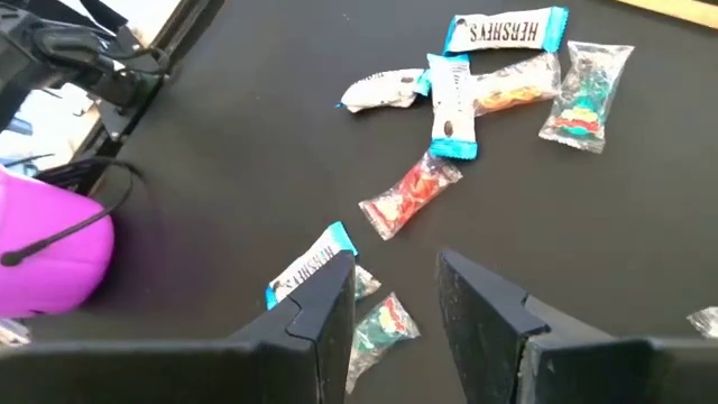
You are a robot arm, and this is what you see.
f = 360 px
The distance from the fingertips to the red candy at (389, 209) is 18.3 cm.
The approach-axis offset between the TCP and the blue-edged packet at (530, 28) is 19.9 cm.
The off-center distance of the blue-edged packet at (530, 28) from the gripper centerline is 11.0 cm to the right.
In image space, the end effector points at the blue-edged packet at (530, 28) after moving up.
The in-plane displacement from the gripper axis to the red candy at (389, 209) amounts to 0.8 cm to the right and 5.2 cm down.
